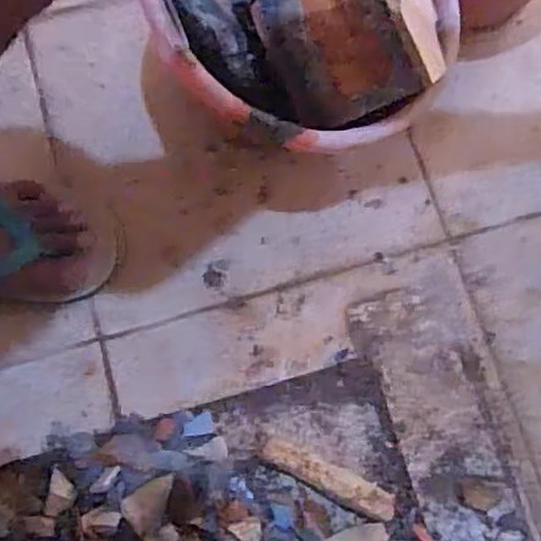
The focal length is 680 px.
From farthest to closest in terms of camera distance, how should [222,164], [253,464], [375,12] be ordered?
[222,164] > [253,464] > [375,12]

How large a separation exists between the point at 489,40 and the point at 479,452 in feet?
1.320

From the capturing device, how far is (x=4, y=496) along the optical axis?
56.4cm

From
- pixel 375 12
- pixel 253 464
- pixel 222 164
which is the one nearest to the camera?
pixel 375 12

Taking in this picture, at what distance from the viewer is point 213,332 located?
610 millimetres

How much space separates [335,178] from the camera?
2.111 ft

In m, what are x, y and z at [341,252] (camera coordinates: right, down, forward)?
(0.066, -0.017, 0.631)

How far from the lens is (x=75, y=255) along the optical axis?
59.8 cm

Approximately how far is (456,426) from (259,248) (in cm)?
23.5

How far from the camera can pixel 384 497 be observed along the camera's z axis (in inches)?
22.74

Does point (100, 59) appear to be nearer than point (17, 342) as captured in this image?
No

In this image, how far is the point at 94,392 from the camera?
1.939 ft

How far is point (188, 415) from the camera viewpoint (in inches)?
23.34

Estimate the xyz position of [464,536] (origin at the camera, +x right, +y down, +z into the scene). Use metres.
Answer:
(0.162, 0.222, 0.573)

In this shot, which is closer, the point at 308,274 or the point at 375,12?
the point at 375,12

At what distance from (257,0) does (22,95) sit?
0.272 metres

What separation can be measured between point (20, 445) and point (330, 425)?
267 millimetres

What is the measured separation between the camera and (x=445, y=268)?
0.633m

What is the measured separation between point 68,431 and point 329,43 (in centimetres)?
38.0

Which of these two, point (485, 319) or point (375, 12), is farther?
point (485, 319)

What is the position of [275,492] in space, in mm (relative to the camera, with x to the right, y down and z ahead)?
(4, 189, 579)

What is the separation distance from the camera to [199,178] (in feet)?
2.098

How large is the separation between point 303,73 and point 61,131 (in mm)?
266
